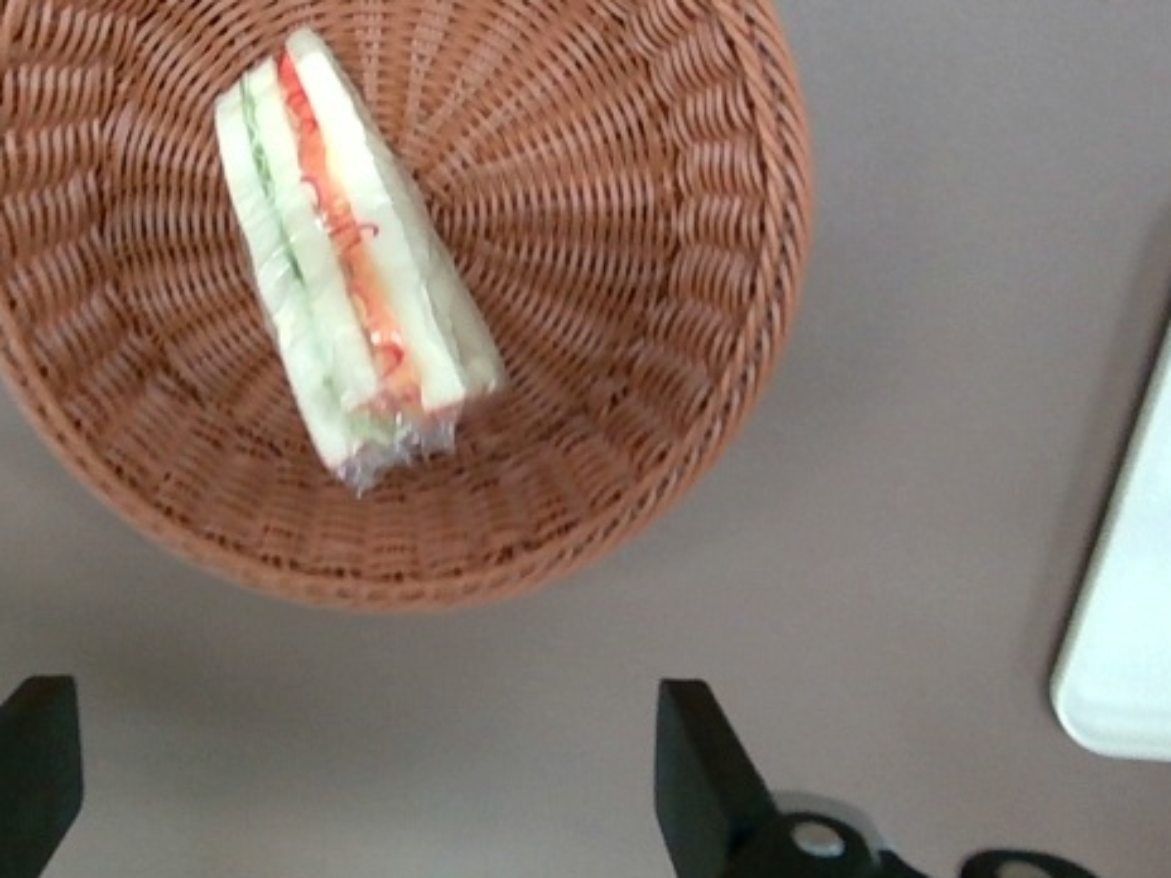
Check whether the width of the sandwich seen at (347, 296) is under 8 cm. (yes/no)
Yes.
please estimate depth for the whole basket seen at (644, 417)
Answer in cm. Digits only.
37.1
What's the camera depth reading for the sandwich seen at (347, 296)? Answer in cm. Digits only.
29.0
